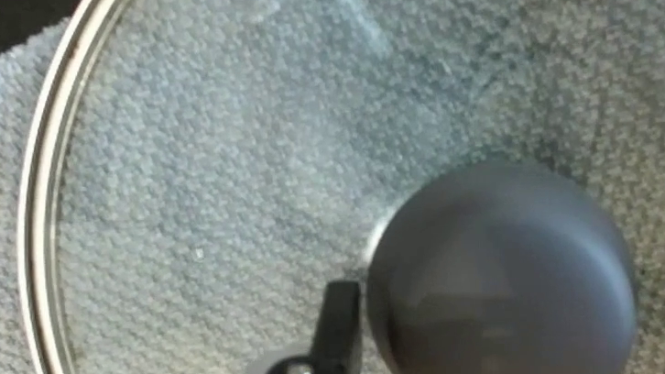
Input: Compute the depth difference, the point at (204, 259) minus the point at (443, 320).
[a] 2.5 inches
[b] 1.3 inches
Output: [a] 2.5 inches
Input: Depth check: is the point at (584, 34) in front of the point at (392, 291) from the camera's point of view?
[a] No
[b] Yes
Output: [a] No
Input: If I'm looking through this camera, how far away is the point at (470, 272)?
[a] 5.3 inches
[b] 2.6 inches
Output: [a] 5.3 inches
